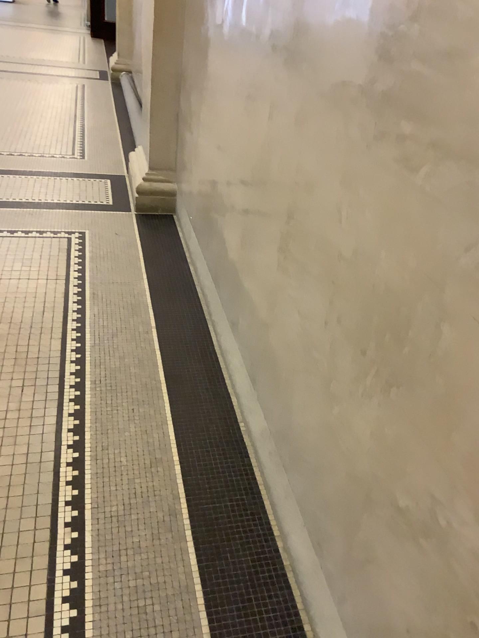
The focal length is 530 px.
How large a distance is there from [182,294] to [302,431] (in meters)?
1.53

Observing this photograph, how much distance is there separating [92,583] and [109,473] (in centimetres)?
39

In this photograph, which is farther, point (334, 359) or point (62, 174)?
point (62, 174)

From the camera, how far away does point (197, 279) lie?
112 inches

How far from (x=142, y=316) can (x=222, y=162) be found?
875mm

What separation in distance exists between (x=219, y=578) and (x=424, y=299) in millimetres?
1099

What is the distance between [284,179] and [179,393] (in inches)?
41.6

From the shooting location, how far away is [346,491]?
1214mm

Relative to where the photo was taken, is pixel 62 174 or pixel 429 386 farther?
pixel 62 174

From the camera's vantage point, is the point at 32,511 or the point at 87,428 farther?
the point at 87,428

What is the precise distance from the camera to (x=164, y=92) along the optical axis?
3.35 meters

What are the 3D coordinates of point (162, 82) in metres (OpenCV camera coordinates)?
(-0.49, -1.48, 3.34)

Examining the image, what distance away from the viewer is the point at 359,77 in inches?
43.0

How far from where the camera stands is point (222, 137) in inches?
87.2

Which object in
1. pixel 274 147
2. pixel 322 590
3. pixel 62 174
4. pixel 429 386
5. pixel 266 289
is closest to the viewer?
pixel 429 386

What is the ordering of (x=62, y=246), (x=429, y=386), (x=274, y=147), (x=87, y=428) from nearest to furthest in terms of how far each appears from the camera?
(x=429, y=386) → (x=274, y=147) → (x=87, y=428) → (x=62, y=246)

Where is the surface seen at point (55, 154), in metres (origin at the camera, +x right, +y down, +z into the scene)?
(-1.56, -1.37, 4.48)

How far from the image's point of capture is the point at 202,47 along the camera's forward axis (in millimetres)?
2561

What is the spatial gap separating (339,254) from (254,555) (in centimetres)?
99

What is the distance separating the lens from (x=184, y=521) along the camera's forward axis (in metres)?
1.70

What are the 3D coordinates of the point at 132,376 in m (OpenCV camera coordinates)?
(-0.46, 0.25, 2.27)

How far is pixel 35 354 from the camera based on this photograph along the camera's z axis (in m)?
2.29

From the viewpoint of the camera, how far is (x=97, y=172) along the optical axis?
4.20 m
